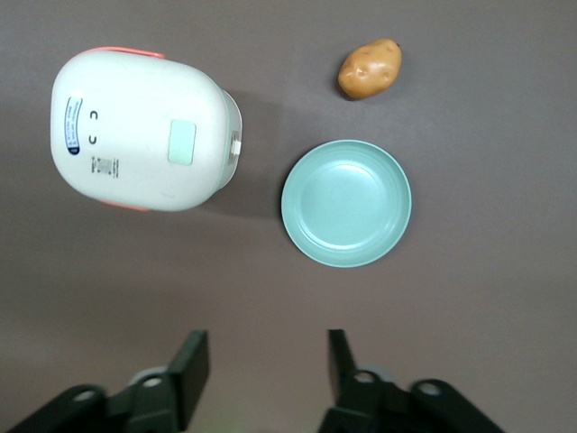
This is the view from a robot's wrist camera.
<question>Sideways bump of the orange-brown potato with the gripper: trailing edge is right or left, camera view?</question>
<answer>left</answer>
<question>If the arm picks up the orange-brown potato and sets it down on the pale green button at (x=183, y=131), is its sideways motion in the image rightward?</question>
<answer>no</answer>
